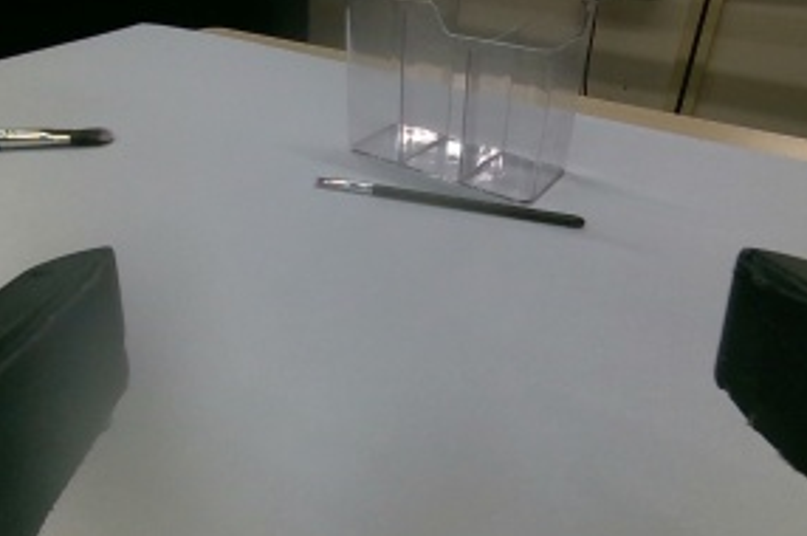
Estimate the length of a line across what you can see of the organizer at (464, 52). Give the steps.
Physical size ≈ 12.8 cm
Opposite edges: (351, 71), (574, 103)
Size in the image = √((574 - 351)² + (103 - 71)²) = 225 px
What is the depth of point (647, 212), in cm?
32.7
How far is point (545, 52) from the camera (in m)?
0.289
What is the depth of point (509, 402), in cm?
21.5
